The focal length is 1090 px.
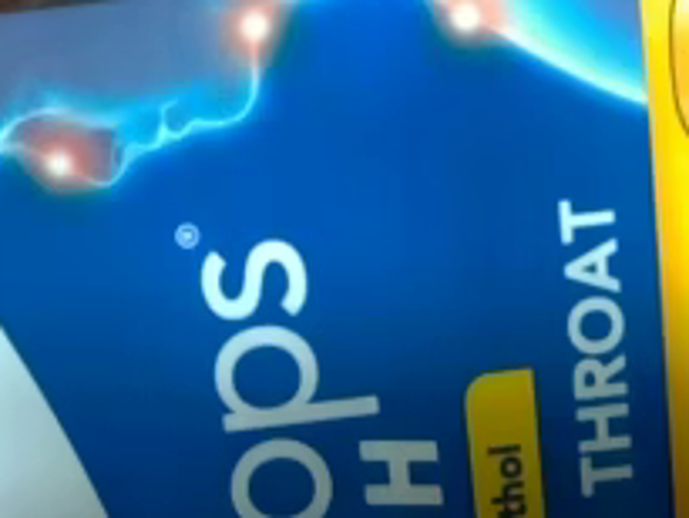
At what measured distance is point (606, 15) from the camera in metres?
0.080

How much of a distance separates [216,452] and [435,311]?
0.065 feet

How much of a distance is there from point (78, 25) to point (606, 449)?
0.051m

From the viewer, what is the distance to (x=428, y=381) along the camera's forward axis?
0.271 feet

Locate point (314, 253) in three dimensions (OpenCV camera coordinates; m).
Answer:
(-0.002, 0.000, 0.081)

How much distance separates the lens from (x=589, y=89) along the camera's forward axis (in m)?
0.080

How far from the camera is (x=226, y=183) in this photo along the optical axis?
80 millimetres

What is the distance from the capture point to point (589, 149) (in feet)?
0.265

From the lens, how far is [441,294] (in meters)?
0.082

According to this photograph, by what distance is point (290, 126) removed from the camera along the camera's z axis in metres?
0.080

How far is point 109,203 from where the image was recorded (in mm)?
80

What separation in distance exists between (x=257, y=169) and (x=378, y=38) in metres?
0.013

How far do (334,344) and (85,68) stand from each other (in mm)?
27

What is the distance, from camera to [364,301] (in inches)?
3.21

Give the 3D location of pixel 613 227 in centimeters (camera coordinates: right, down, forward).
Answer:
(2.0, -0.2, 8.2)

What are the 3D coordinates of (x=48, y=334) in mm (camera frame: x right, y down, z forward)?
(-22, 6, 81)
